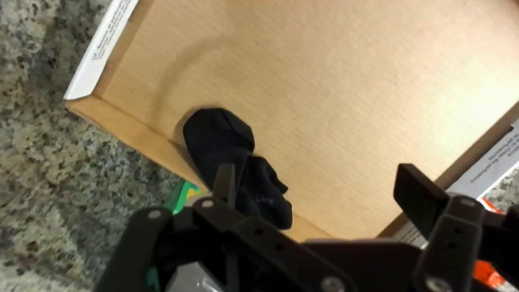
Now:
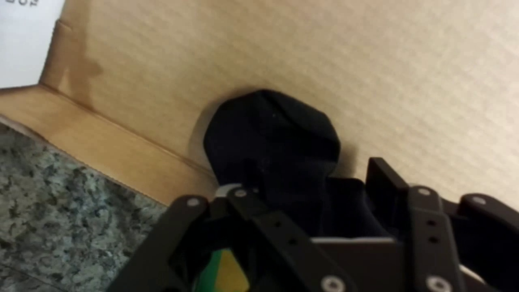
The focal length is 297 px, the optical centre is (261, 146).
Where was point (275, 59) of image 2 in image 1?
[223, 91]
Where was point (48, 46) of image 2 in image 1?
[101, 75]
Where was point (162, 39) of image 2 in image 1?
[164, 76]
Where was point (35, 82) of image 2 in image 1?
[90, 93]
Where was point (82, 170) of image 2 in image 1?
[108, 143]
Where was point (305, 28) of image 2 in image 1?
[239, 78]
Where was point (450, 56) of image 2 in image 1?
[311, 98]
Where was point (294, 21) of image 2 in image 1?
[234, 74]
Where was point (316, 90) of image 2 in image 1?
[244, 109]
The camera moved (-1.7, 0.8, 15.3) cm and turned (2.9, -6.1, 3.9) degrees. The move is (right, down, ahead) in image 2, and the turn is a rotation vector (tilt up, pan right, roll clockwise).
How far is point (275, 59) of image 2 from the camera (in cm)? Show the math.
Same point in image 1: (223, 91)
Lens distortion: small
Without the rotation = (223, 91) rotated by (-2.9, 6.1, -3.9) degrees = (252, 108)
Parallax in y = 108 - 59 = 49 px
Pixels from centre = 108 - 146 = -38 px
Depth = (focal length * move down - pixels from centre * move ahead) / parallax = (297 * 0.8 - (-38) * 15.3) / 49 = (237.6 - (-581.4)) / 49 = 819 / 49 = 16.7 cm
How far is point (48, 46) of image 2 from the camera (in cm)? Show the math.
Same point in image 1: (101, 75)
Lens distortion: small
Without the rotation = (101, 75) rotated by (-2.9, 6.1, -3.9) degrees = (137, 103)
Parallax in x = 137 - 48 = 89 px
Pixels from centre = 137 - 261 = -124 px
Depth = (focal length * move right - pixels from centre * move ahead) / parallax = (297 * (-1.7) - (-124) * 15.3) / 89 = (-504.9 - (-1897.2)) / 89 = 1392.3 / 89 = 15.6 cm
